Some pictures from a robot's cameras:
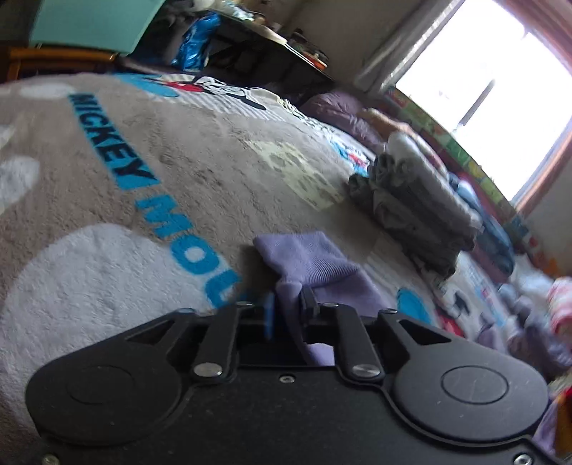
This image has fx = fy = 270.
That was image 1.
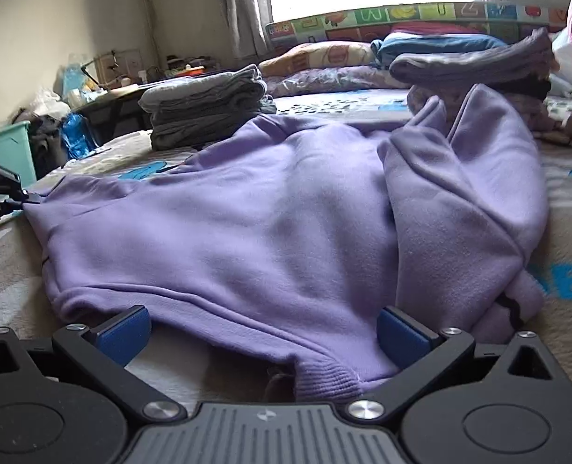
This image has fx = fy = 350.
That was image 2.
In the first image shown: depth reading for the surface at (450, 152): 137 cm
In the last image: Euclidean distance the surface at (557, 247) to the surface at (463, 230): 8 cm
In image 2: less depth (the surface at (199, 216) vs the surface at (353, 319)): the surface at (353, 319)
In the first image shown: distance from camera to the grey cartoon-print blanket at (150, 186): 16 cm
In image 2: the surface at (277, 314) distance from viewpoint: 16 cm
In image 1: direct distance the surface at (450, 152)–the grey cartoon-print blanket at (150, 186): 169 cm
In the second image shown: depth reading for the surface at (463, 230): 16 cm
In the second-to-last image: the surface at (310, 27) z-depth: 152 cm
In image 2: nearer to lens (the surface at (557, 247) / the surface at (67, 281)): the surface at (557, 247)
